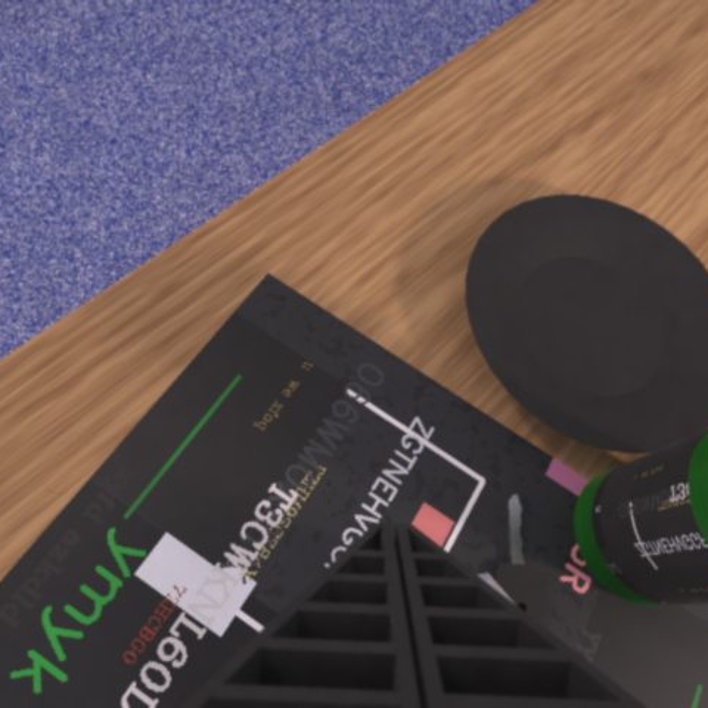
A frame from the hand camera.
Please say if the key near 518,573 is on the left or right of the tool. Right.
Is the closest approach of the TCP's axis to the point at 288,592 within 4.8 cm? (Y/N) N.
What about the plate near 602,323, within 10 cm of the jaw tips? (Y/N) N.
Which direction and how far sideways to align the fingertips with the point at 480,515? Right: 4.5 cm.
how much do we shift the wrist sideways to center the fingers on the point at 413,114 Right: 2.3 cm.
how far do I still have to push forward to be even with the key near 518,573 9.7 cm.
